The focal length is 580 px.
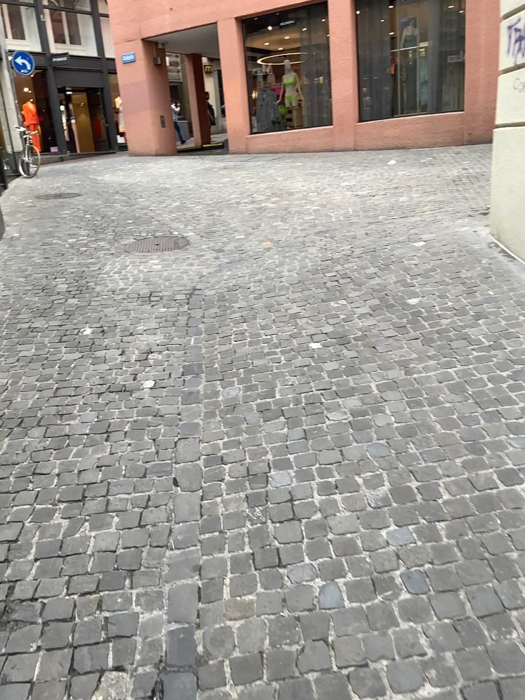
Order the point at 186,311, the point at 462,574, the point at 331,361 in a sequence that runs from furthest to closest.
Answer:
the point at 186,311, the point at 331,361, the point at 462,574

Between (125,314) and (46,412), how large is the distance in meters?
1.45

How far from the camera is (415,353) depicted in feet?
10.6

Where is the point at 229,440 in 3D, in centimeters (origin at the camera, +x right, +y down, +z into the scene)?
(-15, 46, 274)

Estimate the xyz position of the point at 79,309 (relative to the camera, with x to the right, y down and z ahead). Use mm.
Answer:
(-1433, -262, 4590)

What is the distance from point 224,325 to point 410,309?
1.26 m

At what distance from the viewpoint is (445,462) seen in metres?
2.37

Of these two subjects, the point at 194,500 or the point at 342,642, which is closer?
the point at 342,642

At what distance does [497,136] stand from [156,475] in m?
3.54

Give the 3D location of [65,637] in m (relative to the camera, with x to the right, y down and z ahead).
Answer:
(-0.61, 0.92, 1.81)

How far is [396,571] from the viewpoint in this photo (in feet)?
6.22

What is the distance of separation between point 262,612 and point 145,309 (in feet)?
9.94

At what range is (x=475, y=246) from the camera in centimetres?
471

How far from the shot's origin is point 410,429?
8.55 feet

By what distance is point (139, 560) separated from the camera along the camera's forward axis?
82.3 inches

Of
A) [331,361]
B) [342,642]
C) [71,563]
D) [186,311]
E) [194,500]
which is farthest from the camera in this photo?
[186,311]

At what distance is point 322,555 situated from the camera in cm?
201

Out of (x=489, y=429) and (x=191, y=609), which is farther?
(x=489, y=429)

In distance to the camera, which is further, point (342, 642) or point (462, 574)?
point (462, 574)

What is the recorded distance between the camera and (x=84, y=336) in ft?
13.3

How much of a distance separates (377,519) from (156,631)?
852 mm

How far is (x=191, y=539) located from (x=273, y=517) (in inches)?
12.5

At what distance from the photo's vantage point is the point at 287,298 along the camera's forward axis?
435 centimetres
